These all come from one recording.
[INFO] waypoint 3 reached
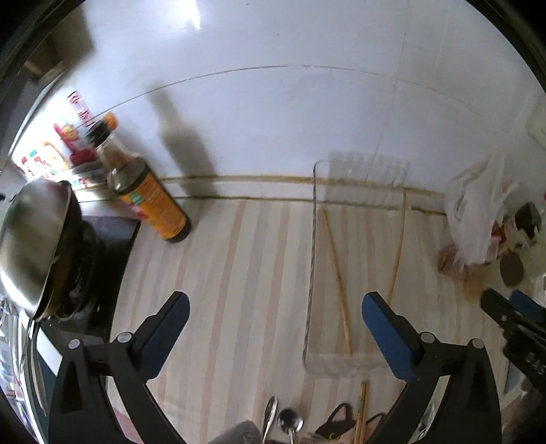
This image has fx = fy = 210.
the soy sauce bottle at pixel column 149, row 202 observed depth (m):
0.254
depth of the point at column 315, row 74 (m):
0.178
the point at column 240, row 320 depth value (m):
0.288
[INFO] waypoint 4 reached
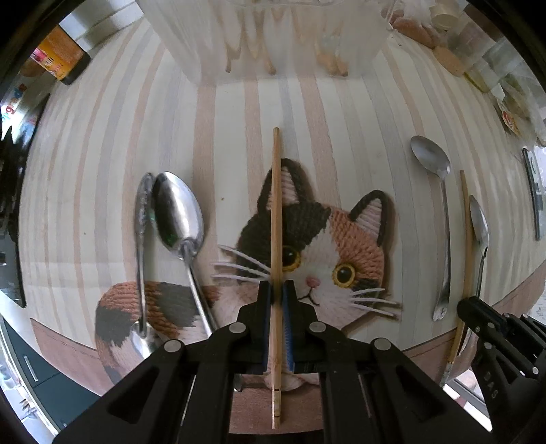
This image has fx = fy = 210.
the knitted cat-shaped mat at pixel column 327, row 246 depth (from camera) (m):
0.131
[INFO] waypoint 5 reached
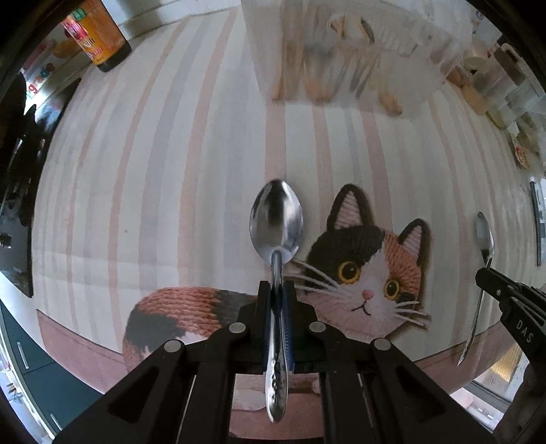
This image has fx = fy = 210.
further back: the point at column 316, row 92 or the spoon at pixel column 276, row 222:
point at column 316, row 92
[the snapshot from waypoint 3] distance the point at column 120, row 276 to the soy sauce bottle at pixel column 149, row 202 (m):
0.203
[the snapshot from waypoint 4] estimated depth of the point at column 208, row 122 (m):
0.135
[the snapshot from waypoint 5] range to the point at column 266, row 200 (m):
0.137
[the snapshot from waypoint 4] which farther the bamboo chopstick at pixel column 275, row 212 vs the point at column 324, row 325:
bamboo chopstick at pixel column 275, row 212
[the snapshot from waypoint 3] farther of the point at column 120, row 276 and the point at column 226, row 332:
point at column 120, row 276
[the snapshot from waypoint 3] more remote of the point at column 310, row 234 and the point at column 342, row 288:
point at column 310, row 234
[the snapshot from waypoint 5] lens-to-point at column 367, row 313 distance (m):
0.137
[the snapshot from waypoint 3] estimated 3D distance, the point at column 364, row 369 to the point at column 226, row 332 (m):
0.214
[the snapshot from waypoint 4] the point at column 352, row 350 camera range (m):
0.064
